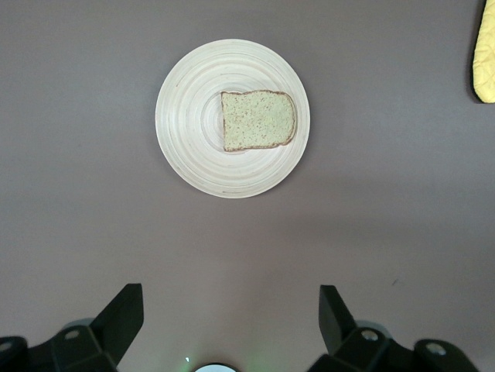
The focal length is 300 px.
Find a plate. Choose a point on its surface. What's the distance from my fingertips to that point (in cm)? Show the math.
Where the fingertips would meet: at (231, 302), depth ≈ 16.4 cm
Plate: at (233, 65), depth ≈ 58.4 cm
Ahead = object depth - fingertip depth = 58.4 - 16.4 = 42.0 cm
Right of the fingertips ≈ -2.2 cm
Down from the fingertips ≈ -30.4 cm
Straight-line distance = √(ahead² + right² + down²) = √(42.0² + (-2.2)² + (-30.4)²) = 51.9 cm
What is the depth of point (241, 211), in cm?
65.2
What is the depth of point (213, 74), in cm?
59.0
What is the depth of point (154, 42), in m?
0.593
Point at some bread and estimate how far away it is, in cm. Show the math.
Pixel: (258, 116)
Edges: (224, 121), (295, 118)
Apparent span = √((295 - 224)² + (121 - 118)²) = 71 px
Real span ≈ 14.2 cm
Depth = focal length · real span / apparent span = 300 · 14.2 / 71 = 60.0 cm
